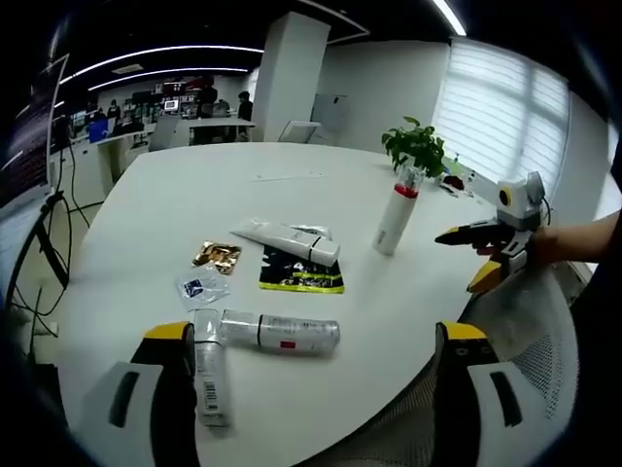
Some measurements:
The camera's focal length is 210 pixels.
**Question:** How far off is the spot at <322, 125> from whoever took this picture?
**Answer:** 3.436 m

**Question:** Range to the spot at <437, 300>?
**Answer:** 0.293 m

**Question:** How far into the scene is the spot at <262, 158>, counting from the camera?
**Answer:** 0.784 m

**Question:** Depth reading at the spot at <303, 408>?
**Answer:** 0.142 m

**Question:** How much is the distance from the spot at <166, 335> to the spot at <437, 300>?
**Answer:** 0.365 m

**Question:** Could you work out the distance between the spot at <288, 320> and the spot at <303, 408>?
**Answer:** 0.095 m

